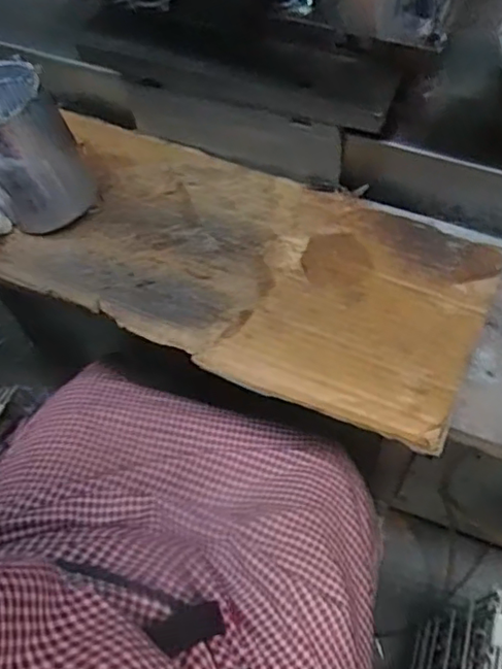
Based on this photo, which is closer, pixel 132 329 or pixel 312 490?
pixel 132 329

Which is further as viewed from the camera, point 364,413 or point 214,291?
point 214,291

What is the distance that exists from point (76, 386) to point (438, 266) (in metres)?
0.43

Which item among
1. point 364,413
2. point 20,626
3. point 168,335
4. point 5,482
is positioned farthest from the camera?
point 5,482

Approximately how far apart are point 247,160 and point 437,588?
33.90 inches

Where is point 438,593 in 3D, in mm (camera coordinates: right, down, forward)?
(335, 462, 1121)

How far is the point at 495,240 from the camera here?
57.4 cm

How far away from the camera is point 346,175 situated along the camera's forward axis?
1.994ft

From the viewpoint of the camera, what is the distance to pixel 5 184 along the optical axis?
1.799ft

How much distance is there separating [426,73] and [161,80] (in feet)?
0.81

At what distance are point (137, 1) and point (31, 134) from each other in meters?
0.17

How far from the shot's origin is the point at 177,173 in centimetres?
63.1

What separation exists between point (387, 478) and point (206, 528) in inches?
20.06

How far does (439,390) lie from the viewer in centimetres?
48.9

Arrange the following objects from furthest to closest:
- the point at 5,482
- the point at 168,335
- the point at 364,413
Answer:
1. the point at 5,482
2. the point at 168,335
3. the point at 364,413

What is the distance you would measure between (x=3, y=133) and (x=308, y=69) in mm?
259

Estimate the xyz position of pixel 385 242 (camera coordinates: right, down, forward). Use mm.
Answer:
(120, -81, 568)

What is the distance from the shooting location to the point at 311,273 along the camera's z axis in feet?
1.82

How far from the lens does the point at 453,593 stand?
1.11 metres

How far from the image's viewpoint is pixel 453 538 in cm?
112.7

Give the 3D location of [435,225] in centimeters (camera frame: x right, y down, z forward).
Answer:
(17.2, -10.1, 59.0)

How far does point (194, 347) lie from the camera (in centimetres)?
52.9

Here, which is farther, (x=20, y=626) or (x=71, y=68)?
(x=71, y=68)
